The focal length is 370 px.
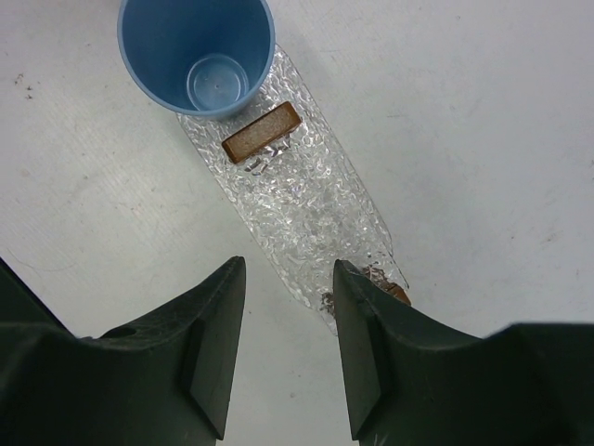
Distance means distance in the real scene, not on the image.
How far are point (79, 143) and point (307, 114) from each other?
0.21 m

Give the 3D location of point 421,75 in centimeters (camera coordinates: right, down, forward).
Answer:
(12.3, -14.2, 35.3)

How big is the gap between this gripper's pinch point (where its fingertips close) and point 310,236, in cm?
21.0

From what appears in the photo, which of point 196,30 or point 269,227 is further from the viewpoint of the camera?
point 269,227

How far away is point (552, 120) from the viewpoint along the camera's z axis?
375 mm

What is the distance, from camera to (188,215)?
34.5 cm

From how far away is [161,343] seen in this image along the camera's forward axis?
62mm

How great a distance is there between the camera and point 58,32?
31.2 cm

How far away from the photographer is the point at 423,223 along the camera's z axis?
1.225ft

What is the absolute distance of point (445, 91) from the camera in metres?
0.36

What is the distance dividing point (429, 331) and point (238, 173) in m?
0.29

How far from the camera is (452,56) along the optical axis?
0.35 meters

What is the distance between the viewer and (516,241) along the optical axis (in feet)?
1.27

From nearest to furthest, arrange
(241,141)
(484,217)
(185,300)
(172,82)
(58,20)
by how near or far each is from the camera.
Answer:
(185,300) < (241,141) < (172,82) < (58,20) < (484,217)

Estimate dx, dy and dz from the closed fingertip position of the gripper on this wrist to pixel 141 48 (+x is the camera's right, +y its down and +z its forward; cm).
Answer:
(-9.1, -12.5, 7.3)

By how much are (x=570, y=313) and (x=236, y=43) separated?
449mm

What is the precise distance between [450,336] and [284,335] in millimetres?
316

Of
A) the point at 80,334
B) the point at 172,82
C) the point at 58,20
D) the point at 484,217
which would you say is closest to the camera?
the point at 172,82

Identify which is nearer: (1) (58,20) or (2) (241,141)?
(2) (241,141)

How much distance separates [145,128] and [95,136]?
0.04 m

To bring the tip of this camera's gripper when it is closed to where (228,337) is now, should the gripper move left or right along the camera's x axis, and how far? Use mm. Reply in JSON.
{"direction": "left", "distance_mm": 18}

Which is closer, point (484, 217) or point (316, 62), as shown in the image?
point (316, 62)

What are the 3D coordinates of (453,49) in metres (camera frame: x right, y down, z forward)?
(0.155, -0.168, 0.354)

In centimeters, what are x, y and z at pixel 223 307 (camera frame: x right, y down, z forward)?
(-2.0, 2.4, 10.2)

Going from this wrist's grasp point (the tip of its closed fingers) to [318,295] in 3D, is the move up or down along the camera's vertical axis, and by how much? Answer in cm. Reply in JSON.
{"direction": "down", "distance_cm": 5.5}

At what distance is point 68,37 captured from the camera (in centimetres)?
31.4

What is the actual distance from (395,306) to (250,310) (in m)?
0.29
